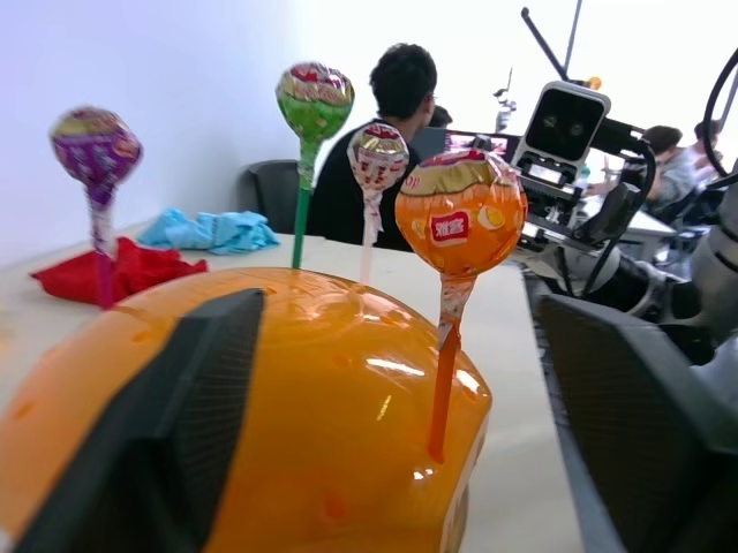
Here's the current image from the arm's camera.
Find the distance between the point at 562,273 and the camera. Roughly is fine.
approx. 33 cm
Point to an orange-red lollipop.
460,213
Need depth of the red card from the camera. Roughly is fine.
not in the image
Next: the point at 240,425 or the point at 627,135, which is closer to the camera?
the point at 240,425
